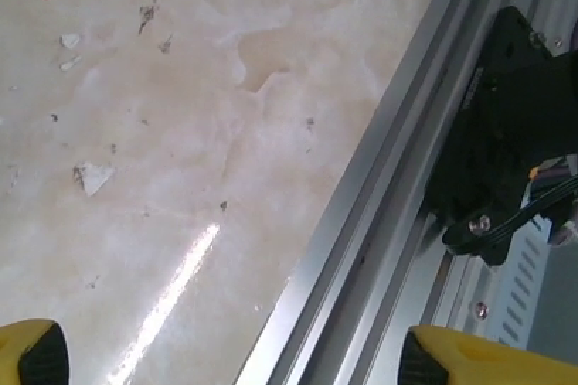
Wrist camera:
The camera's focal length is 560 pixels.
In which direction and by how much should the end effector translate sideways to align with the aluminium rail at pixel [394, 228]? Roughly is fine. Answer: Right 9 cm
how far forward along the approach axis is the aluminium rail at pixel [394, 228] relative to the finger tips
Roughly is fine. Answer: Approximately 19 cm
